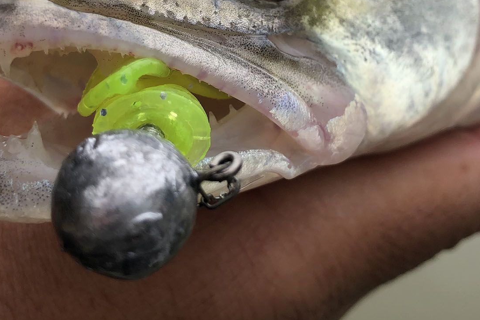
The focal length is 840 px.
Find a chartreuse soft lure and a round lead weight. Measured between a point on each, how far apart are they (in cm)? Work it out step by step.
Chartreuse soft lure: pixel (149, 102), depth ≈ 11.0 cm
Round lead weight: pixel (124, 203), depth ≈ 9.3 cm
Offset across the image ≈ 1.0 cm
Depth offset = 11.0 - 9.3 = 1.7 cm
Straight-line distance = √(offset across the image² + depth offset²) = √(1.0² + 1.7²) = 2.0 cm
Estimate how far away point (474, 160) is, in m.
0.159
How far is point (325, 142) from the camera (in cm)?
12.5
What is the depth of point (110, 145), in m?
0.096
